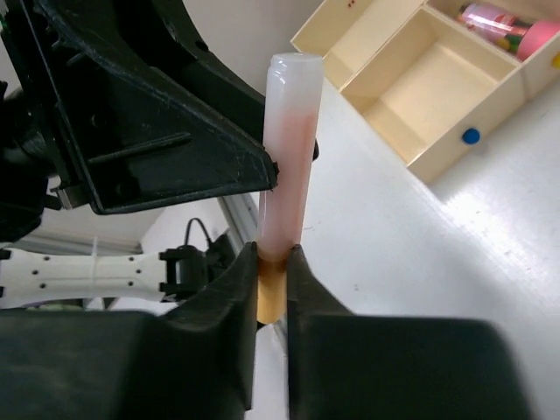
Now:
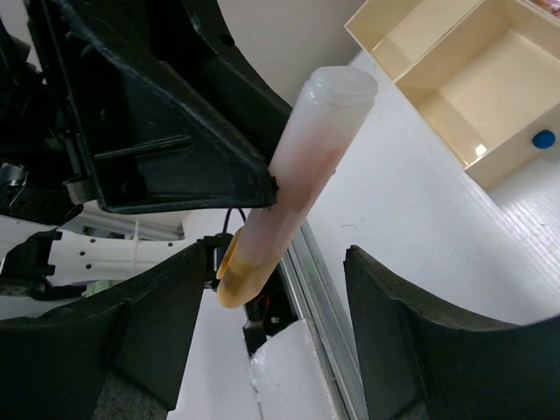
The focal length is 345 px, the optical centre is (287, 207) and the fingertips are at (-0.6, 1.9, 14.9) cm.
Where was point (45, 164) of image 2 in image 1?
[3, 178]
